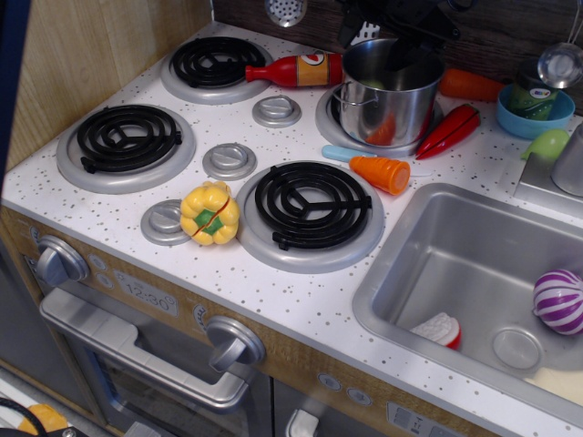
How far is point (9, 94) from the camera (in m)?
0.141
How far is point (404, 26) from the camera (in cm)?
45.5
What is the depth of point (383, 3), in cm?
43.1
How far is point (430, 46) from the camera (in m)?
0.455
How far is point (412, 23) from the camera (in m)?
0.434
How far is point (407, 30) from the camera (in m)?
0.455
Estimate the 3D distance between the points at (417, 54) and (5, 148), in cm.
38.3
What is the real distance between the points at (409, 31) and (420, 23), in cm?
1.8
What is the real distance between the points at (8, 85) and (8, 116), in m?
0.009
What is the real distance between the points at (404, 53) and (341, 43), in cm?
5.7
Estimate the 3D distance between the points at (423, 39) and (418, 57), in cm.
1.7
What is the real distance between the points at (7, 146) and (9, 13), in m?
0.034
